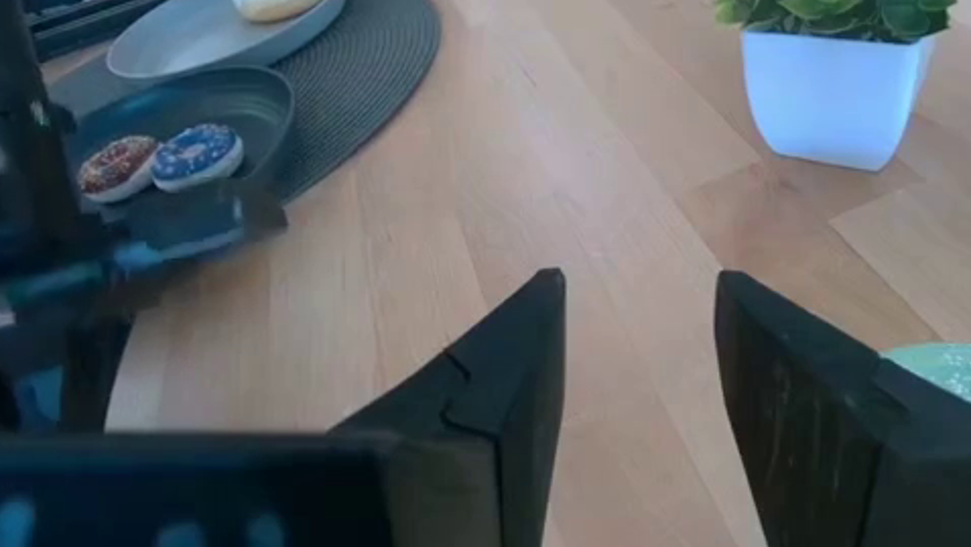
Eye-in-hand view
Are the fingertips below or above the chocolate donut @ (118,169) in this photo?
below
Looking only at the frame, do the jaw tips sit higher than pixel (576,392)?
yes
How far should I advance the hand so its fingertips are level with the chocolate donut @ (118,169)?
0.250 m
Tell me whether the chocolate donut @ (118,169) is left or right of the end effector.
left
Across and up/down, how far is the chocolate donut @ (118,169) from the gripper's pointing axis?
0.269 m left; 0.056 m down
